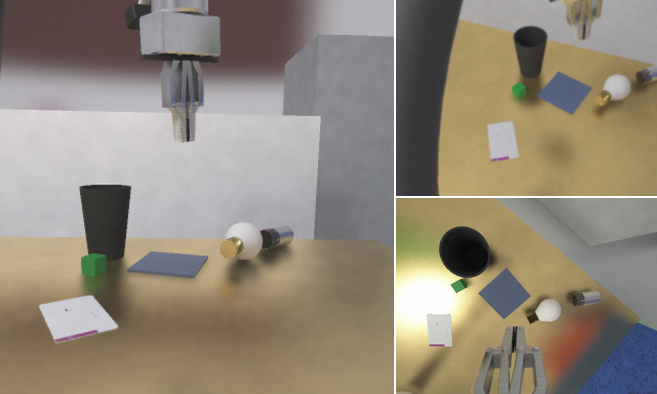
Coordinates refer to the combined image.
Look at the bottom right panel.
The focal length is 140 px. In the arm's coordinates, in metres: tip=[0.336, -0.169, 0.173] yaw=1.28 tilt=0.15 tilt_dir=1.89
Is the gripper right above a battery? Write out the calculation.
Battery: at (586, 298)
Spot straight below the gripper: (510, 300)
Gap right in the picture ≈ 0.183 m
Gap up in the picture ≈ 0.003 m
Picture right, in the arm's axes = (cos(yaw), sin(yaw)) = (cos(1.28), sin(1.28)) = (0.287, 0.958)
Picture up, in the arm's axes = (-sin(yaw), cos(yaw)) = (-0.958, 0.287)
Move = gap right * picture right + gap up * picture up = 0.183 * (0.287, 0.958) + 0.003 * (-0.958, 0.287) = (0.050, 0.176) m
Goal = tip + move = (0.336, -0.169) + (0.050, 0.176) = (0.386, 0.007) m
Distance to move = sqrt(0.050^2 + 0.176^2) = 0.183 m
Lined up (within 0.02 m)? 0.183 >= 0.02, so no
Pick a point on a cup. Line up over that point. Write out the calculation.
Cup: at (464, 252)
Spot straight below the gripper: (510, 300)
Gap right in the picture ≈ -0.091 m
Gap up in the picture ≈ 0.111 m
Picture right, in the arm's axes = (cos(yaw), sin(yaw)) = (cos(1.28), sin(1.28)) = (0.287, 0.958)
Picture up, in the arm's axes = (-sin(yaw), cos(yaw)) = (-0.958, 0.287)
Move = gap right * picture right + gap up * picture up = -0.091 * (0.287, 0.958) + 0.111 * (-0.958, 0.287) = (-0.132, -0.055) m
Goal = tip + move = (0.336, -0.169) + (-0.132, -0.055) = (0.204, -0.224) m
Distance to move = sqrt((-0.132)^2 + (-0.055)^2) = 0.143 m
Lined up before the move (within 0.02 m)? 0.143 >= 0.02, so no
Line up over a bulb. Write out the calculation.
Bulb: at (546, 312)
Spot straight below the gripper: (510, 300)
Gap right in the picture ≈ 0.078 m
Gap up in the picture ≈ -0.019 m
Picture right, in the arm's axes = (cos(yaw), sin(yaw)) = (cos(1.28), sin(1.28)) = (0.287, 0.958)
Picture up, in the arm's axes = (-sin(yaw), cos(yaw)) = (-0.958, 0.287)
Move = gap right * picture right + gap up * picture up = 0.078 * (0.287, 0.958) + (-0.019) * (-0.958, 0.287) = (0.041, 0.069) m
Goal = tip + move = (0.336, -0.169) + (0.041, 0.069) = (0.377, -0.100) m
Distance to move = sqrt(0.041^2 + 0.069^2) = 0.080 m
Lined up before the move (within 0.02 m)? 0.080 >= 0.02, so no
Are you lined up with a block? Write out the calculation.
Block: at (459, 285)
Spot straight below the gripper: (510, 300)
Gap right in the picture ≈ -0.110 m
Gap up in the picture ≈ 0.042 m
Picture right, in the arm's axes = (cos(yaw), sin(yaw)) = (cos(1.28), sin(1.28)) = (0.287, 0.958)
Picture up, in the arm's axes = (-sin(yaw), cos(yaw)) = (-0.958, 0.287)
Move = gap right * picture right + gap up * picture up = -0.110 * (0.287, 0.958) + 0.042 * (-0.958, 0.287) = (-0.072, -0.093) m
Goal = tip + move = (0.336, -0.169) + (-0.072, -0.093) = (0.264, -0.262) m
Distance to move = sqrt((-0.072)^2 + (-0.093)^2) = 0.118 m
Lined up (within 0.02 m)? 0.118 >= 0.02, so no
